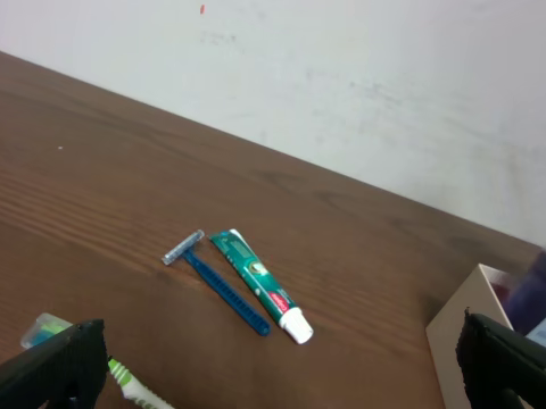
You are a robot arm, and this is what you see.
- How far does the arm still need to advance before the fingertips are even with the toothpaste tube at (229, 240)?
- 24.6 cm
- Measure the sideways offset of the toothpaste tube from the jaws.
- 4.7 cm to the left
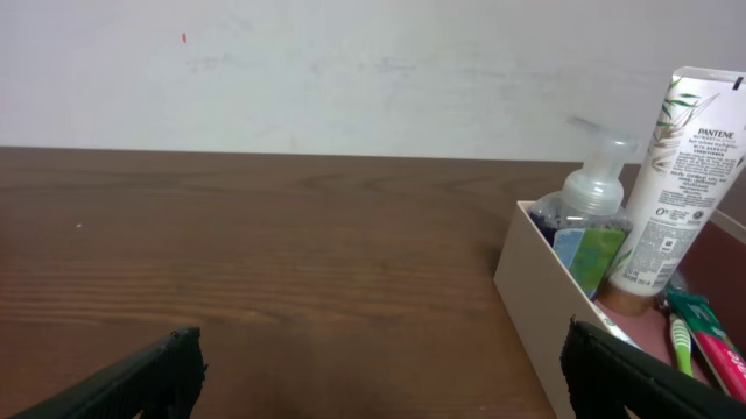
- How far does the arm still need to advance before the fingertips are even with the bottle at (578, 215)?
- 18.8 cm
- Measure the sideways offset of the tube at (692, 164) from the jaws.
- 23.3 cm to the right
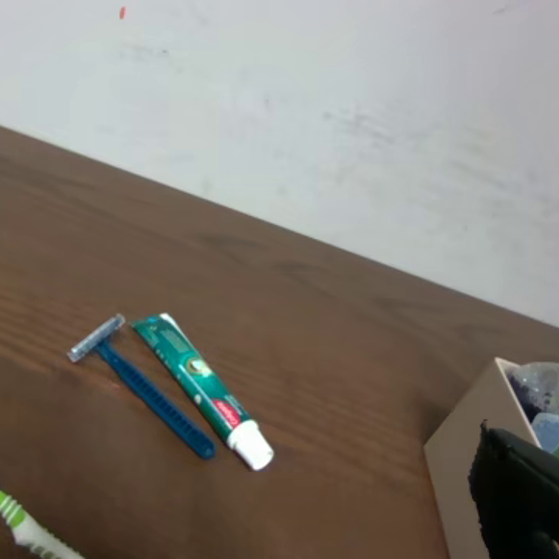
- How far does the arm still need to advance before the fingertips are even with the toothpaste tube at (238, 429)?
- 16.4 cm
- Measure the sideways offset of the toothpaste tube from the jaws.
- 0.9 cm to the right
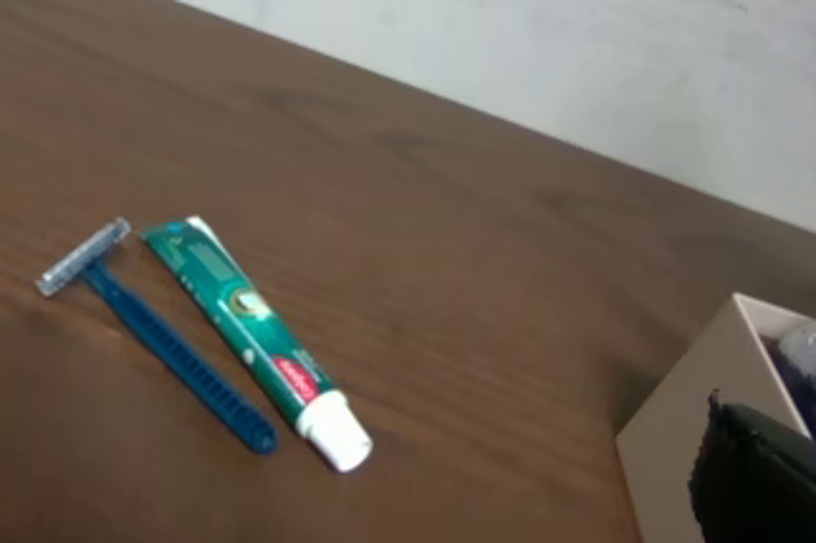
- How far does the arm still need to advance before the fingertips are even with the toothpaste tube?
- 18.0 cm
